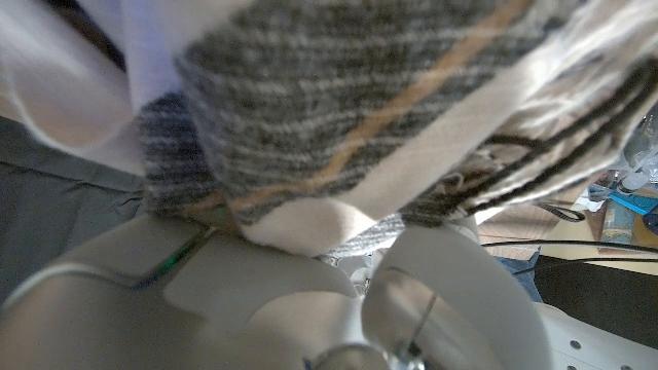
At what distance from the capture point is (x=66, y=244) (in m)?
0.524

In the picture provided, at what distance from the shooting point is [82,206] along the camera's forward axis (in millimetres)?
535

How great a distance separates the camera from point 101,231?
22.21 inches

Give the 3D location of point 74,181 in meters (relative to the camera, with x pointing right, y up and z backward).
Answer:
(-0.569, 0.019, -0.519)

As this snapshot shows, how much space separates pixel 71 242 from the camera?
529mm

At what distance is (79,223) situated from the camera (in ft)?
1.751

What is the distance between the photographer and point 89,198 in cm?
54.1

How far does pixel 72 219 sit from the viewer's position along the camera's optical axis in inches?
20.66

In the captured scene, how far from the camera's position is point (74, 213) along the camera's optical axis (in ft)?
1.725

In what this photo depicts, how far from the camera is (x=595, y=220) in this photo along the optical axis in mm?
1366
